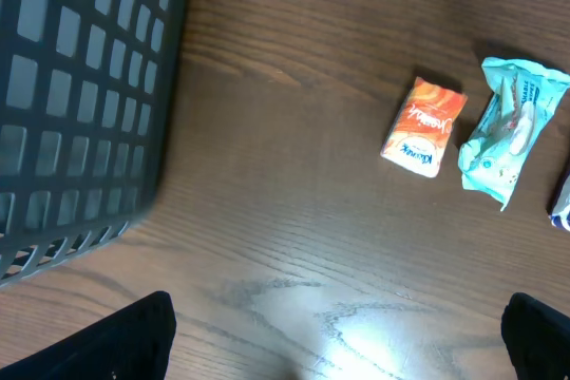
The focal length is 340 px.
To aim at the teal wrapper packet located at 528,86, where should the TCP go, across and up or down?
right 15 centimetres, up 3 centimetres
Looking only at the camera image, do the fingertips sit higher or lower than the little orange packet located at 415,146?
lower
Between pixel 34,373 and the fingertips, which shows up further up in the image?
the fingertips
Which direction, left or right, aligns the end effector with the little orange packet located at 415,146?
right
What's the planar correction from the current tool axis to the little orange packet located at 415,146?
right 7 centimetres, down 2 centimetres
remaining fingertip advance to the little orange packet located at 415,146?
20 centimetres
